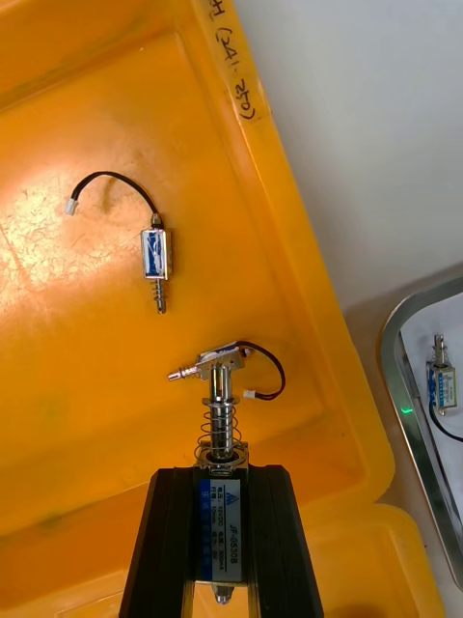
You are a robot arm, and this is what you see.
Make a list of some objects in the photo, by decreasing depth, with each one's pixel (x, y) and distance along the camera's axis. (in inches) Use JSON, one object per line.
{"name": "metal tray", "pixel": [399, 379], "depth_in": 9.3}
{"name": "yellow plastic bin", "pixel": [167, 95], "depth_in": 8.8}

